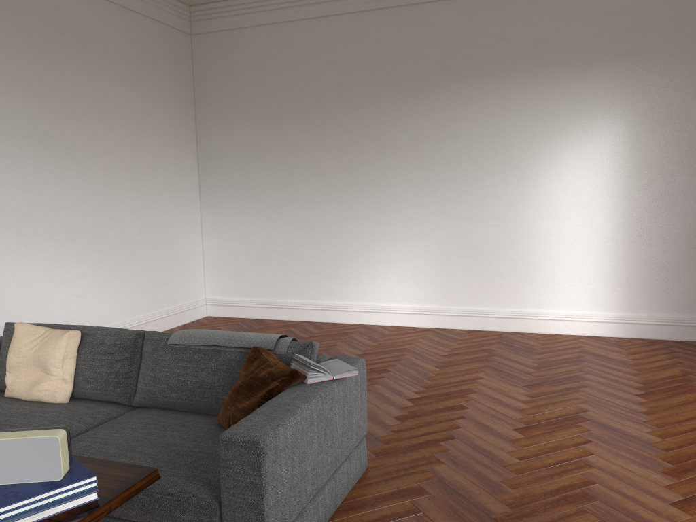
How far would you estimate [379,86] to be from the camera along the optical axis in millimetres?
6947

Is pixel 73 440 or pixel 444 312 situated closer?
pixel 73 440

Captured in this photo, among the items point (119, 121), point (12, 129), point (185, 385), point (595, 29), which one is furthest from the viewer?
point (119, 121)

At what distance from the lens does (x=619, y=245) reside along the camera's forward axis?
6283 millimetres

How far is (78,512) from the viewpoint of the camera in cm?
155

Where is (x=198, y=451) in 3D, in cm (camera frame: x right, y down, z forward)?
(-69, 82, 278)

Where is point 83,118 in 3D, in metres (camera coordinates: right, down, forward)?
(-2.65, -1.56, 6.03)

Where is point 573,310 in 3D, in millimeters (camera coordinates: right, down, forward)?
(2440, 391, 6525)

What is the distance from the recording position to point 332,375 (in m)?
2.96

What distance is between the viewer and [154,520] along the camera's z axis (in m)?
2.47

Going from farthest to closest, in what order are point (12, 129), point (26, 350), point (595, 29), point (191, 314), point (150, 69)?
point (191, 314), point (150, 69), point (595, 29), point (12, 129), point (26, 350)

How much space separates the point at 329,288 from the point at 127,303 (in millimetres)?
2365

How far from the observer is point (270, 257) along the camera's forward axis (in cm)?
771

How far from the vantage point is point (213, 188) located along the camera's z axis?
25.8ft

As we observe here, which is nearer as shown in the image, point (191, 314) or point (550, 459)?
point (550, 459)

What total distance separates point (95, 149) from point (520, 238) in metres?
4.60

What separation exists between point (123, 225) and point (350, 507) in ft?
15.4

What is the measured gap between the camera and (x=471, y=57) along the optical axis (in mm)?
6559

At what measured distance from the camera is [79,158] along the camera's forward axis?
6004 mm

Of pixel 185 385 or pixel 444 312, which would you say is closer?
pixel 185 385

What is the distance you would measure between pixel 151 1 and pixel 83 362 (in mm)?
4987

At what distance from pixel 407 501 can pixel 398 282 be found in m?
4.25

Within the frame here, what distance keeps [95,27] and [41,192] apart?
188 centimetres
